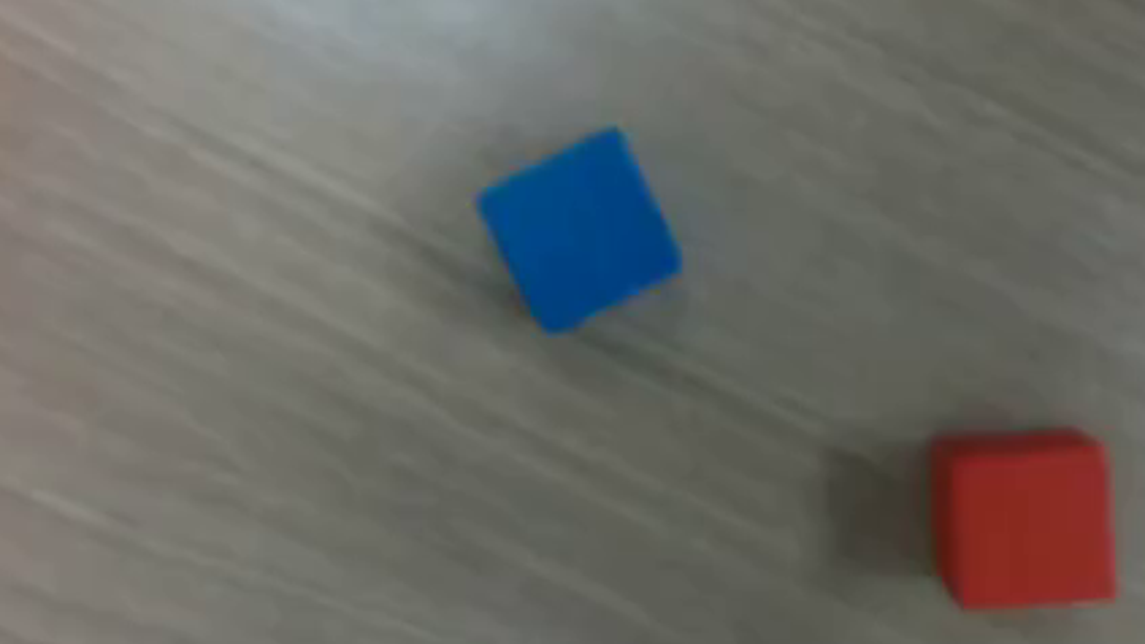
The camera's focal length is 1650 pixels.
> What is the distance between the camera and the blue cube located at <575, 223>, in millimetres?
Looks like 261 mm.
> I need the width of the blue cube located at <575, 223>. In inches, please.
My estimate is 1.0 in.
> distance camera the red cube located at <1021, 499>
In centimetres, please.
About 26.7 cm.
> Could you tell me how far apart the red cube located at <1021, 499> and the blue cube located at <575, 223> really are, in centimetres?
That's roughly 8.4 cm.
